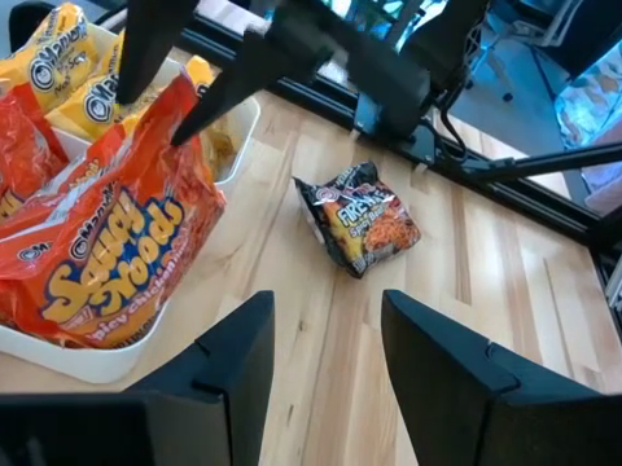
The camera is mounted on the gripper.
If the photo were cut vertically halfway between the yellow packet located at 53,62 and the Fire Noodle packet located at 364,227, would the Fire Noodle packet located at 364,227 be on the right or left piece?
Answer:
right
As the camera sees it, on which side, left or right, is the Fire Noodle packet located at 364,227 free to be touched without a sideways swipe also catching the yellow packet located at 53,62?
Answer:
right
